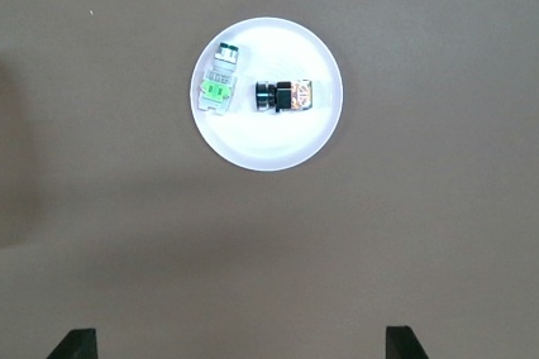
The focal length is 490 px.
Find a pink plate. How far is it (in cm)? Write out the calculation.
Position in the image: (284, 148)
Edge pixels: (190, 94), (343, 94)
Span in pixels = 343 - 190 = 153 px
True span ≈ 18.7 cm
Depth = focal length · true span / span in pixels = 490 · 18.7 / 153 = 59.9 cm
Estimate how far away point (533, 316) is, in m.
0.63
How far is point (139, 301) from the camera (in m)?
0.65
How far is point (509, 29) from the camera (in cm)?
58.9
